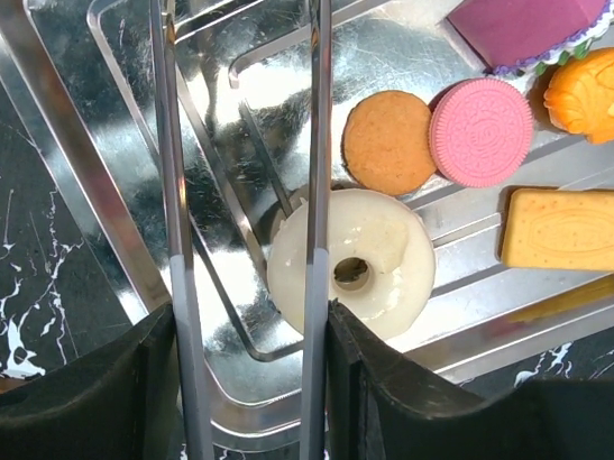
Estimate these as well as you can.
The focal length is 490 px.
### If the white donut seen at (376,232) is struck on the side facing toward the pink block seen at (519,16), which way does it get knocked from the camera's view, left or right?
left

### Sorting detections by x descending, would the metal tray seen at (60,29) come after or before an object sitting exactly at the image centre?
after

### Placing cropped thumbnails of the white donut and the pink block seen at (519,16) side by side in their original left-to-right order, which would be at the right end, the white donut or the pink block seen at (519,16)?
the pink block

